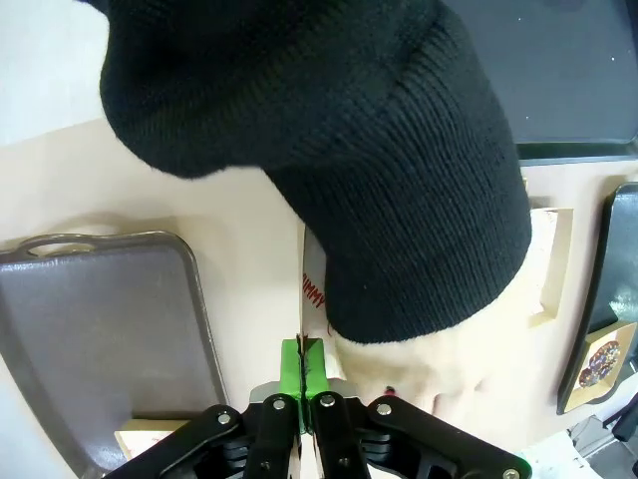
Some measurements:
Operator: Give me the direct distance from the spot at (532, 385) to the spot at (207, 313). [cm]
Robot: 48.4
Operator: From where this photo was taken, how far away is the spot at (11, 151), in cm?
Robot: 26.5
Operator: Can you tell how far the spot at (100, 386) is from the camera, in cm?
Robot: 35.4
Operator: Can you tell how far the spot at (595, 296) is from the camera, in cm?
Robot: 38.4
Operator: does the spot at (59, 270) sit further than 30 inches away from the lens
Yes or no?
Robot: No
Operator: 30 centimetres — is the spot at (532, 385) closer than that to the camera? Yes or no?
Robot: No
